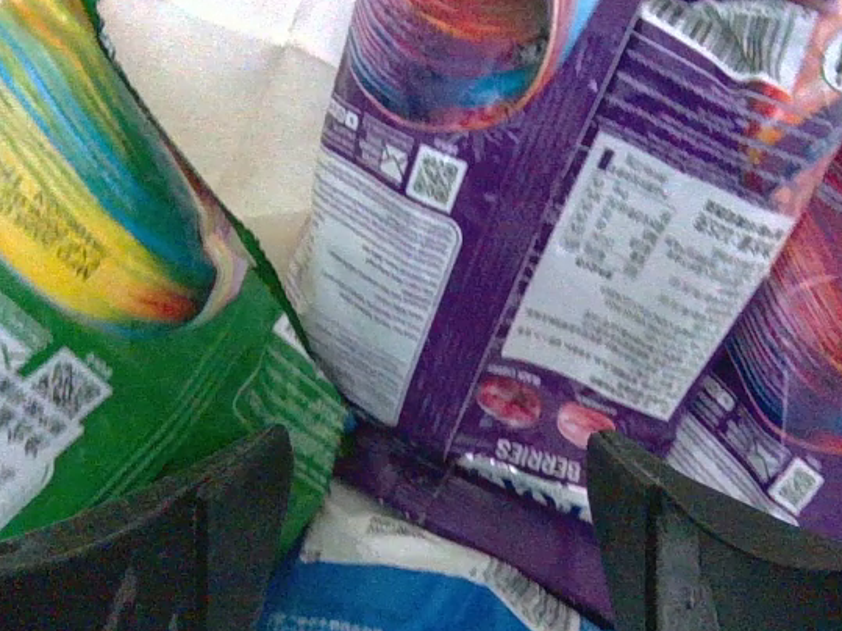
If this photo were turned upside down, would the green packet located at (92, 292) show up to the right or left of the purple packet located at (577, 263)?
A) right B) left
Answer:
A
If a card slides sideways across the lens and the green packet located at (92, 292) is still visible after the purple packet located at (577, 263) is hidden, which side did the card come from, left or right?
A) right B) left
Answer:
A
